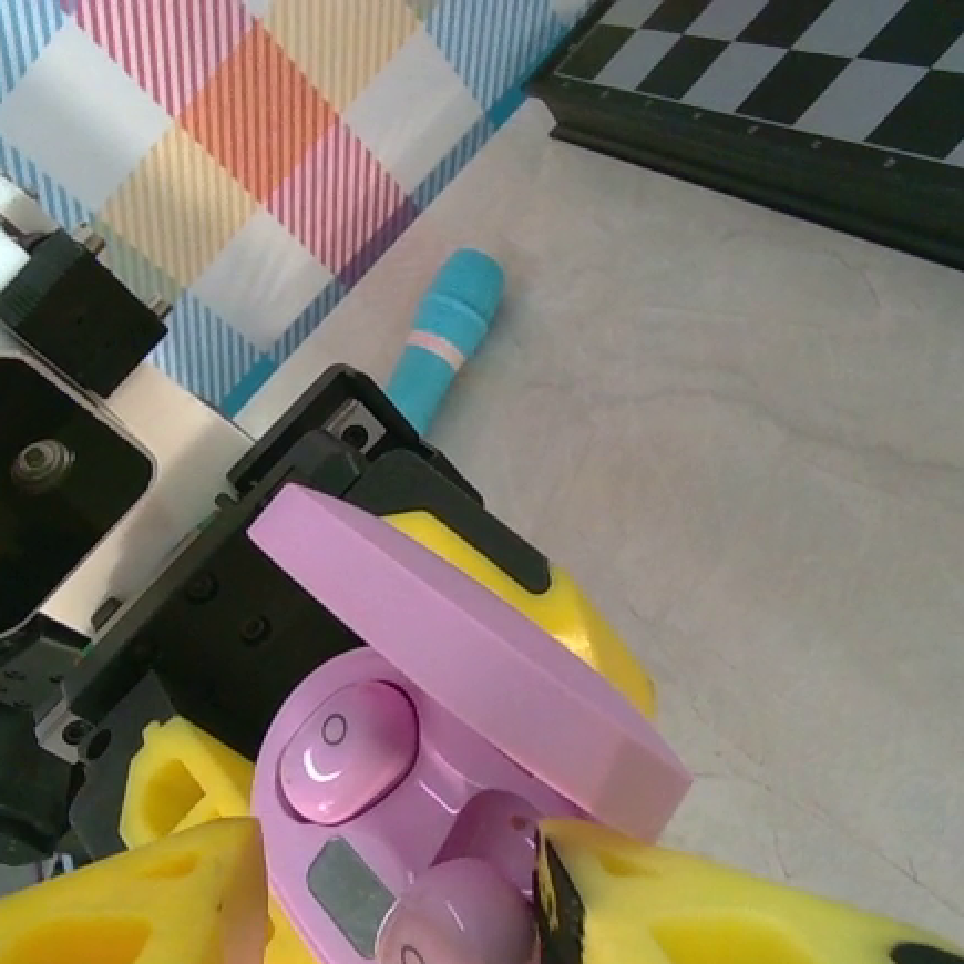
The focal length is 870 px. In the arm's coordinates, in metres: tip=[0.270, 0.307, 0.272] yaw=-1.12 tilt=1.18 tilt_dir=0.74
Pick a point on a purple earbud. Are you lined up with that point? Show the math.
Purple earbud: pixel (457, 936)
Where the gripper would land if lowered straight down: (404, 864)
Error right in the image ≈ 0.006 m
Error up in the image ≈ -0.008 m
Image right, in the arm's axes = (cos(yaw), sin(yaw)) = (cos(-1.12), sin(-1.12)) = (0.436, -0.900)
Image up, in the arm's axes = (-sin(yaw), cos(yaw)) = (0.900, 0.436)
Move = error right × image right + error up × image up = 0.006 × (0.436, -0.900) + (-0.008) × (0.900, 0.436) = (-0.005, -0.009) m
Goal = tip + move = (0.270, 0.307) + (-0.005, -0.009) = (0.265, 0.298) m
Distance to move = √((-0.005)² + (-0.009)²) = 0.010 m
Lined up (within 0.02 m)? 0.010 < 0.02, so yes
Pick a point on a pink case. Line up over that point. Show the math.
Pink case: pixel (521, 725)
Where the gripper would land if lowered straight down: (404, 864)
Error right in the image ≈ 0.020 m
Error up in the image ≈ 0.007 m
Image right, in the arm's axes = (cos(yaw), sin(yaw)) = (cos(-1.12), sin(-1.12)) = (0.436, -0.900)
Image up, in the arm's axes = (-sin(yaw), cos(yaw)) = (0.900, 0.436)
Move = error right × image right + error up × image up = 0.020 × (0.436, -0.900) + 0.007 × (0.900, 0.436) = (0.015, -0.015) m
Goal = tip + move = (0.270, 0.307) + (0.015, -0.015) = (0.285, 0.292) m
Distance to move = √(0.015² + (-0.015)²) = 0.021 m
Lined up before moving (within 0.02 m)? 0.021 ≥ 0.02, so no
